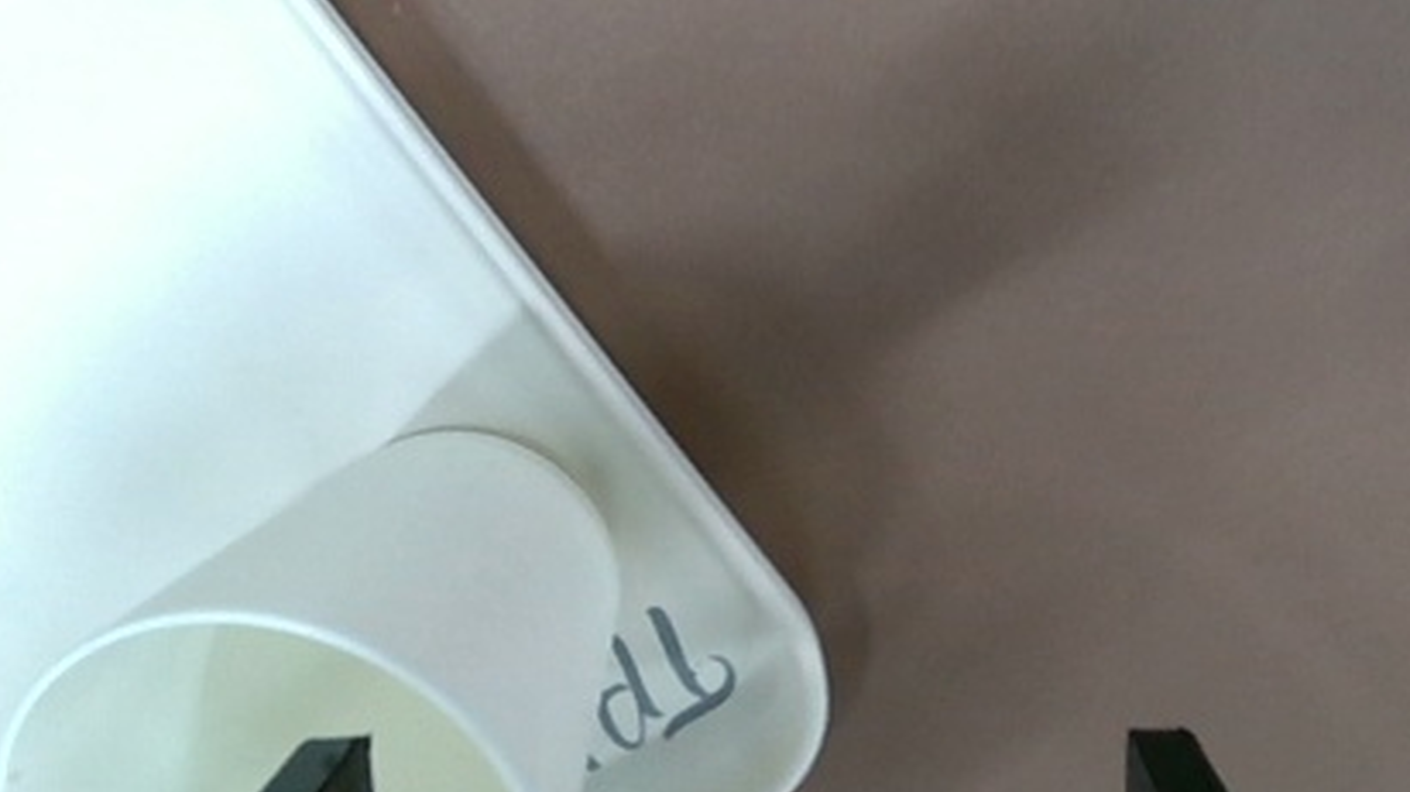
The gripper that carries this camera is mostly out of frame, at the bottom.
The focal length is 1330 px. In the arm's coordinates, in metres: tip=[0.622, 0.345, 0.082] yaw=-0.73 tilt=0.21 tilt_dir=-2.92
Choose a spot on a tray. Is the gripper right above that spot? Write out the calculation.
Tray: pixel (46, 238)
Going straight down, the gripper lands at: (830, 470)
Offset right in the image ~ -0.144 m
Offset up in the image ~ 0.043 m
Image right, in the arm's axes = (cos(yaw), sin(yaw)) = (cos(-0.73), sin(-0.73)) = (0.745, -0.667)
Image up, in the arm's axes = (-sin(yaw), cos(yaw)) = (0.667, 0.745)
Move = offset right * image right + offset up * image up = -0.144 * (0.745, -0.667) + 0.043 * (0.667, 0.745) = (-0.079, 0.128) m
Target = tip + move = (0.622, 0.345) + (-0.079, 0.128) = (0.543, 0.473) m
Length of the move = sqrt((-0.079)**2 + 0.128**2) = 0.150 m
Lined up (within 0.02 m)? 0.150 >= 0.02, so no
